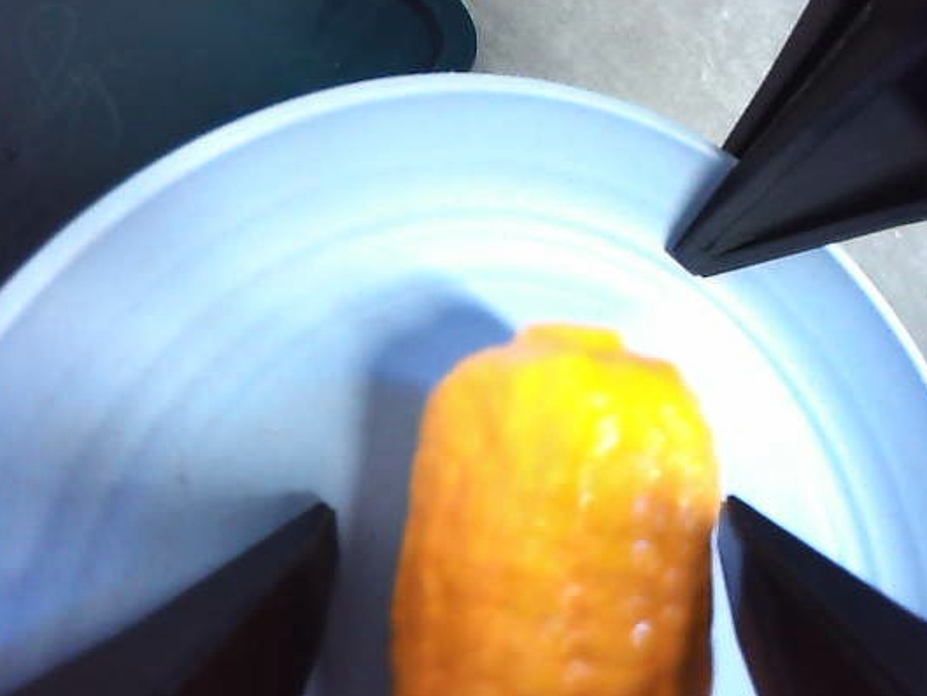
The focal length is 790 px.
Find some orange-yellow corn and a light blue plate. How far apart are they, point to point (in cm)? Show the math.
Orange-yellow corn: pixel (552, 560), depth ≈ 10.0 cm
Light blue plate: pixel (186, 349), depth ≈ 11.8 cm
Gap in the image plane ≈ 6.0 cm
Depth gap = 11.8 - 10.0 = 1.8 cm
Distance = √(gap in the image plane² + depth gap²) = √(6.0² + 1.8²) = 6.3 cm
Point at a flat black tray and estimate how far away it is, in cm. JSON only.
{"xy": [134, 51], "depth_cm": 24.2}
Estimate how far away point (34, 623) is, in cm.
10.0
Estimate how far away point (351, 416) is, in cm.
13.6
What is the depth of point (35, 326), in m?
0.10
